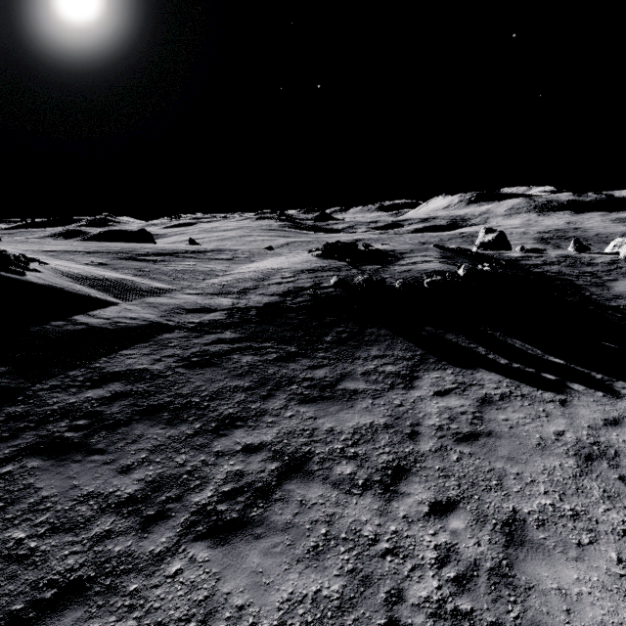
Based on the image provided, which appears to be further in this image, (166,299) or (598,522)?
(166,299)

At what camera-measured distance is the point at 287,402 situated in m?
8.98

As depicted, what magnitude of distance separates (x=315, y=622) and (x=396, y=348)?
8.98m

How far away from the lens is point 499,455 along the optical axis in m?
7.12

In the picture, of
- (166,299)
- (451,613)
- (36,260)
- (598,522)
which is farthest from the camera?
(36,260)

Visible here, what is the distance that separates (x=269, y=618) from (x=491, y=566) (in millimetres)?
3467

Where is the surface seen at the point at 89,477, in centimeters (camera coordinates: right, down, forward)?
(-440, 324, 616)

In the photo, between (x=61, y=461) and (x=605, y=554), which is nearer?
(x=605, y=554)

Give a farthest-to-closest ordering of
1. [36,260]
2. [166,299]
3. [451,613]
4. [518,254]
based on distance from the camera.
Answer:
[518,254] → [36,260] → [166,299] → [451,613]

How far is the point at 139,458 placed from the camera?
6.73m

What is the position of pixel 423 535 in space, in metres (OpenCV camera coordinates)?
(1.91, 3.86, 5.43)

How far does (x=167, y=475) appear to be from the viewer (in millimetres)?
6398

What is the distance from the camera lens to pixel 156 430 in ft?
24.7

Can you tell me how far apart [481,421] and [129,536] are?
26.8ft

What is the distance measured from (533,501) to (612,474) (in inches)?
83.2

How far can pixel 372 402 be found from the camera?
357 inches

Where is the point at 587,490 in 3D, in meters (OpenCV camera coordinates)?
(5.43, 3.51, 6.19)

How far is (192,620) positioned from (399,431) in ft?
17.8

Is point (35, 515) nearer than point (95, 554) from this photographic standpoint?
No

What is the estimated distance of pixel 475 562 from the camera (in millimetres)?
4984

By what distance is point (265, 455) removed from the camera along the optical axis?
23.3ft

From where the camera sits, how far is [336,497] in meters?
6.11

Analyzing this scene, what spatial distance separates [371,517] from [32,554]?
17.9ft
